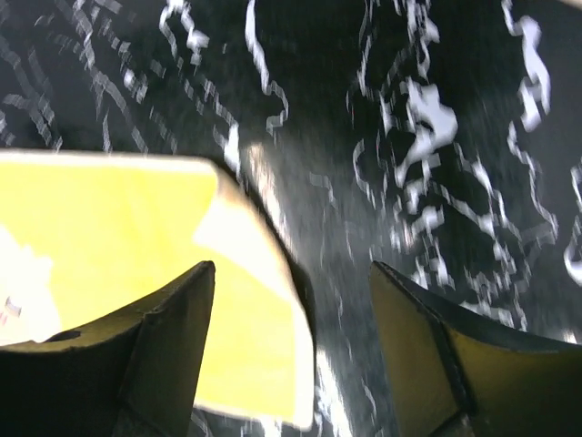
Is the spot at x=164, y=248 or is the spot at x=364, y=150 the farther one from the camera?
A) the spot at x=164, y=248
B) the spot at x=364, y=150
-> A)
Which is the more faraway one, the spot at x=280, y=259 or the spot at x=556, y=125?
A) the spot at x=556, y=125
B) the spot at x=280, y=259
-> B)
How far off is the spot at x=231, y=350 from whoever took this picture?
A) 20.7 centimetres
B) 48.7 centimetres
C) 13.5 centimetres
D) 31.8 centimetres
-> D)
